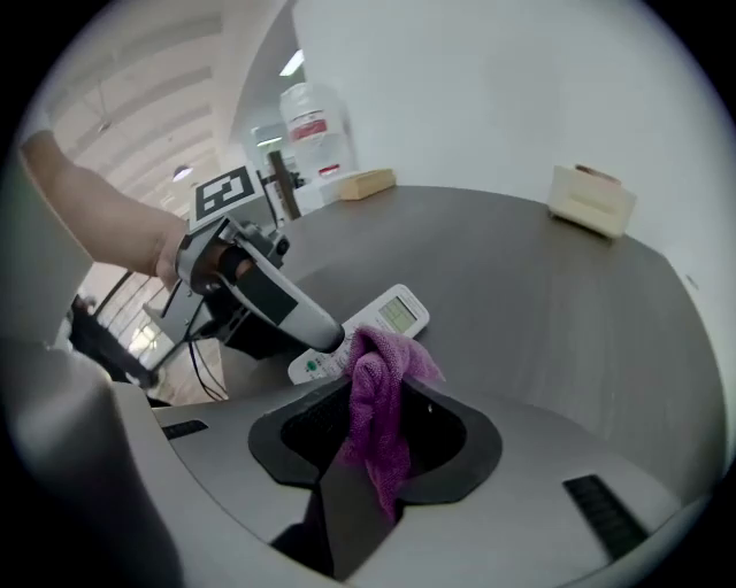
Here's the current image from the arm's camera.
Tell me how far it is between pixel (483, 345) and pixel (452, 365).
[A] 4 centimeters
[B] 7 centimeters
A

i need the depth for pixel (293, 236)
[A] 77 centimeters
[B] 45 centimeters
B

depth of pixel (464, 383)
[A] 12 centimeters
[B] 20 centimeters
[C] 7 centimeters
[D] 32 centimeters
A

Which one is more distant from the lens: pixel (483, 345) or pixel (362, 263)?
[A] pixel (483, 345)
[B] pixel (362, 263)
B

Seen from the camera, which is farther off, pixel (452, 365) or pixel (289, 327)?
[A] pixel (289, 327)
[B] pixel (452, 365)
B

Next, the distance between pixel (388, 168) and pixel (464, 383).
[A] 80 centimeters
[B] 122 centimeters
A

